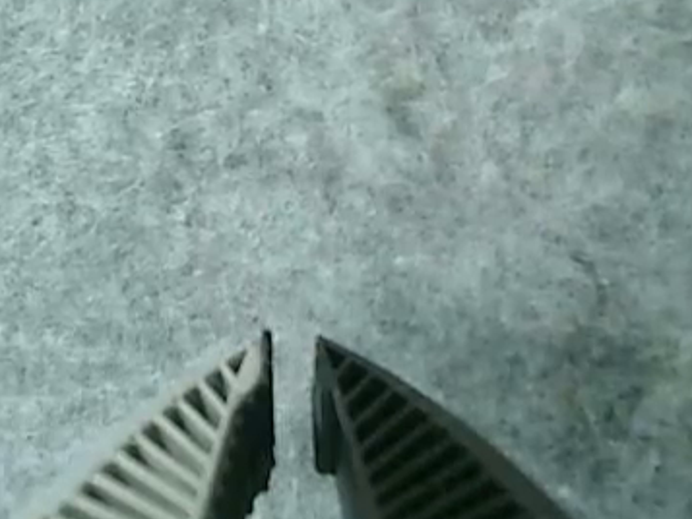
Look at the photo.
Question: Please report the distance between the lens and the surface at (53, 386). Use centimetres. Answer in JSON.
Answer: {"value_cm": 15}

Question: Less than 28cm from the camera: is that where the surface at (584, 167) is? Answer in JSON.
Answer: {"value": true}

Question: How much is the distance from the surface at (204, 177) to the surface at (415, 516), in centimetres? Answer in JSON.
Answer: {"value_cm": 8}

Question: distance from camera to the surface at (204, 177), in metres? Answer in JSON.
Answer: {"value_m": 0.15}

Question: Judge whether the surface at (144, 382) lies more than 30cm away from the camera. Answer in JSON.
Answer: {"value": false}

